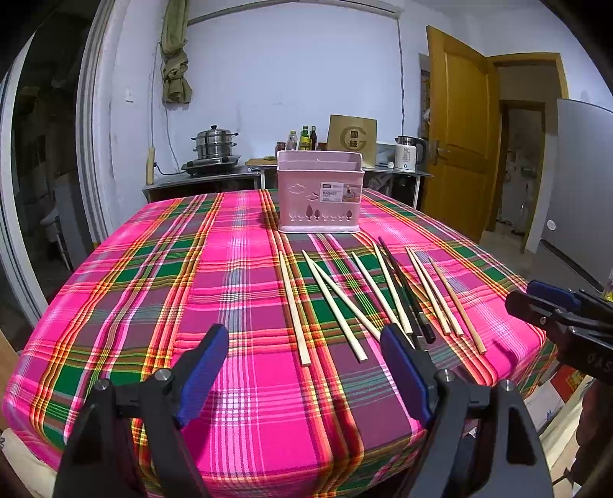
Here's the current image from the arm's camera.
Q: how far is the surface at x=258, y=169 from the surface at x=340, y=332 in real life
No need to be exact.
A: Around 123 centimetres.
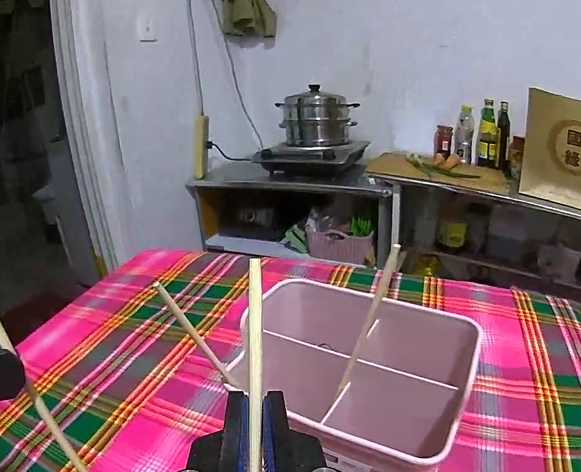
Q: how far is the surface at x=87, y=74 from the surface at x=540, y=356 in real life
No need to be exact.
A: Around 128 centimetres.
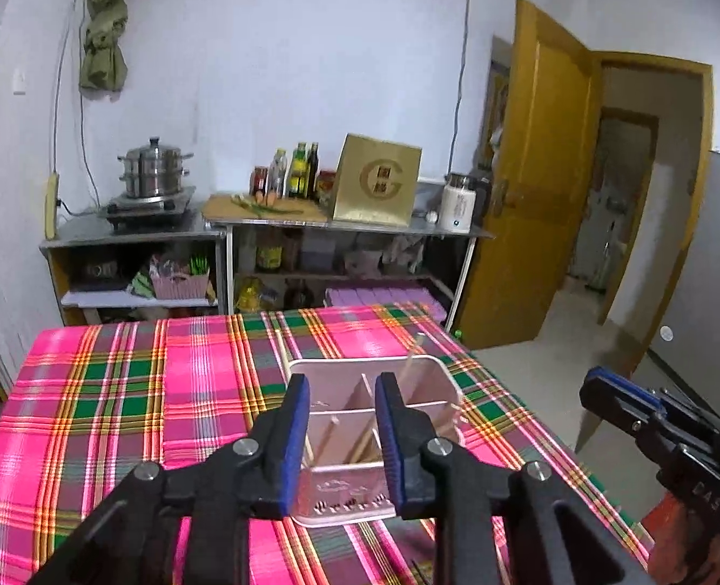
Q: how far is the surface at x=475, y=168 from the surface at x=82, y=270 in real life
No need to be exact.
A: Around 199 centimetres.
